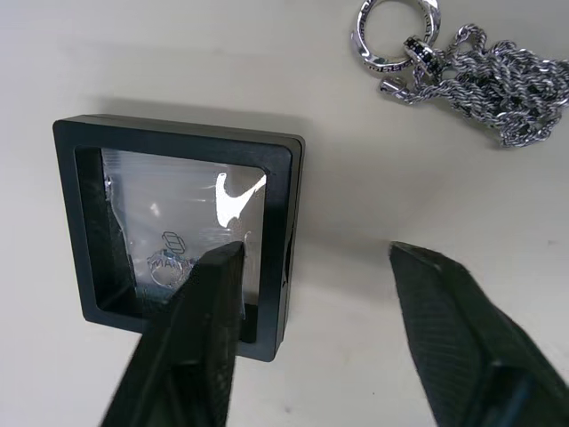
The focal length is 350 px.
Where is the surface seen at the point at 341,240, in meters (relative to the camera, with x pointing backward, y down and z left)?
(-0.113, 0.009, -0.019)

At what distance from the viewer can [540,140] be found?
3.56 inches

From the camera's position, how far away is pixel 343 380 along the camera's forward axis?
13.0 centimetres

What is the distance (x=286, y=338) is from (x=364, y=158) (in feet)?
0.239

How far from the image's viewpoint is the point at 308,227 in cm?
11.5

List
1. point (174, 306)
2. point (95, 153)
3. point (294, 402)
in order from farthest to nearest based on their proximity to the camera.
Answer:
point (294, 402)
point (95, 153)
point (174, 306)

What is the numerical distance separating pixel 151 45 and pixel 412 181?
90 millimetres

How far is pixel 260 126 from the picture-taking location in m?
0.108

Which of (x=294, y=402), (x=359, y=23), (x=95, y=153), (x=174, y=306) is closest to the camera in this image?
(x=174, y=306)

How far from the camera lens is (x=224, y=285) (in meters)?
0.075

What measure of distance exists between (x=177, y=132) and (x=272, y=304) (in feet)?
0.193

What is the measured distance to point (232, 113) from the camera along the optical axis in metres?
0.109

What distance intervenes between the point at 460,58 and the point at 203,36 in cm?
7.1

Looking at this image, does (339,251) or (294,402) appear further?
(294,402)

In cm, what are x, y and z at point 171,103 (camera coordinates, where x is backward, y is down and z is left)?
(-11.2, -3.5, 3.6)

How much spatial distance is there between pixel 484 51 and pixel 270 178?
6.3 centimetres

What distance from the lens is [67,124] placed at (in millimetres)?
101

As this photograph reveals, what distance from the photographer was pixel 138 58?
0.357 ft

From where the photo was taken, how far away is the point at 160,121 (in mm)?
111

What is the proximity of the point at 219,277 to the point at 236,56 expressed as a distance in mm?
66

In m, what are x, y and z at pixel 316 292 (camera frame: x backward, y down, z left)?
(-0.122, 0.027, -0.012)

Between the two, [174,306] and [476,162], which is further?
[476,162]

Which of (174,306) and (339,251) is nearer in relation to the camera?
(174,306)
